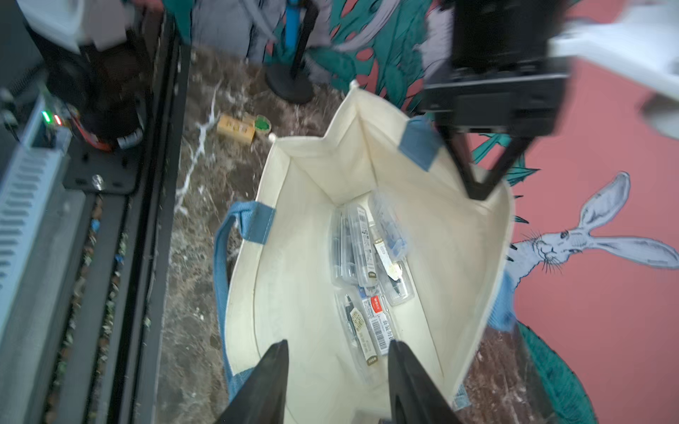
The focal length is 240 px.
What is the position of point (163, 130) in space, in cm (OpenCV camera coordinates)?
(-28.2, -13.2, 38.7)

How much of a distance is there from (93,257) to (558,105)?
436mm

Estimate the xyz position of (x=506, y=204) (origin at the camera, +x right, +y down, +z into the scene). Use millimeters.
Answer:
(126, -9, 175)

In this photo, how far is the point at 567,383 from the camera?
19.41 inches

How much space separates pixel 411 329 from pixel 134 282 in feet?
1.221

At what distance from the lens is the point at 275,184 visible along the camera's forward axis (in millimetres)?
258

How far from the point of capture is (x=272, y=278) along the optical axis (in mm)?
284

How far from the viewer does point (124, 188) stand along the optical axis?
0.321m

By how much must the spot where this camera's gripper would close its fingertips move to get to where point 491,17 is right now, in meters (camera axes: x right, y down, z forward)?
(0.071, -0.136, 0.014)

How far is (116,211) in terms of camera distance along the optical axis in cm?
31.1

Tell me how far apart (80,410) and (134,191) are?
231 mm

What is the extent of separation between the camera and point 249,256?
0.817 ft

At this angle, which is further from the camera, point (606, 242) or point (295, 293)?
point (606, 242)

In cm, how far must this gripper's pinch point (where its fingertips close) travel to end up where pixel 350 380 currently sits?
29.0

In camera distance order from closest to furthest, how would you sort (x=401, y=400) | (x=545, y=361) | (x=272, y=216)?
(x=401, y=400)
(x=272, y=216)
(x=545, y=361)

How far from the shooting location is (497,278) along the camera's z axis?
0.175 m

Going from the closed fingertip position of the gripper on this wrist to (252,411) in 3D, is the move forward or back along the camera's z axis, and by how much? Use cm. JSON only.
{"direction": "back", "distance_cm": 3.4}

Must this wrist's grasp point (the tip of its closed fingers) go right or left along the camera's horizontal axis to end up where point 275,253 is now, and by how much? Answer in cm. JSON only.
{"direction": "left", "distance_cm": 7.5}

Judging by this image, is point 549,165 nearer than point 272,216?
No

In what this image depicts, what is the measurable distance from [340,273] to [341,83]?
544 mm

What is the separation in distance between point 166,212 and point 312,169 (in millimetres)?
220

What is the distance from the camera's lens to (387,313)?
378 millimetres

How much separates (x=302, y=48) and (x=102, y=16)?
347 millimetres

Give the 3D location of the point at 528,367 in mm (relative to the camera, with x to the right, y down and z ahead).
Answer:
(418, 303, 514)

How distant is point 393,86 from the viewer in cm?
72.8

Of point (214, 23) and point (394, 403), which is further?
point (214, 23)

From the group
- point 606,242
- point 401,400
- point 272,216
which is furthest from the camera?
point 606,242
